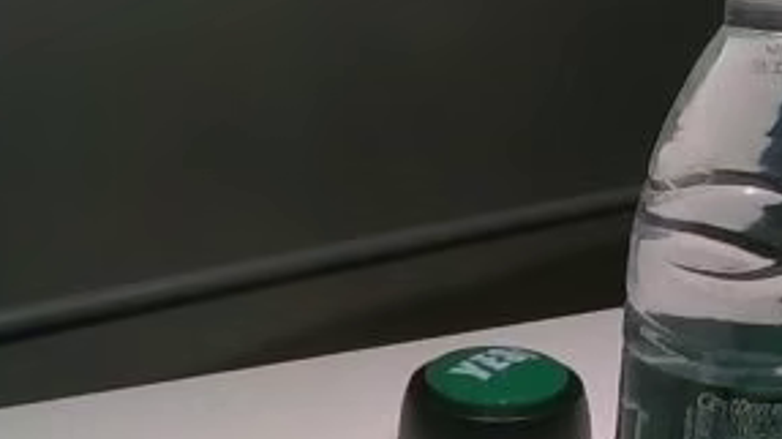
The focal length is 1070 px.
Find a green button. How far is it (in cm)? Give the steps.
Location: (480, 377)
Edges: (426, 377), (568, 377)
Size in pixels = 568 - 426 = 142 px
Physical size ≈ 6.3 cm
Distance = focal length · physical size / size in pixels = 1070 · 6.3 / 142 = 47.5 cm
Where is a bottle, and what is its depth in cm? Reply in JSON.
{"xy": [758, 222], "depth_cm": 25.2}
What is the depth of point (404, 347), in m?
0.604
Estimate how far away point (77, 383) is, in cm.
96.0
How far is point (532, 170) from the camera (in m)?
1.170
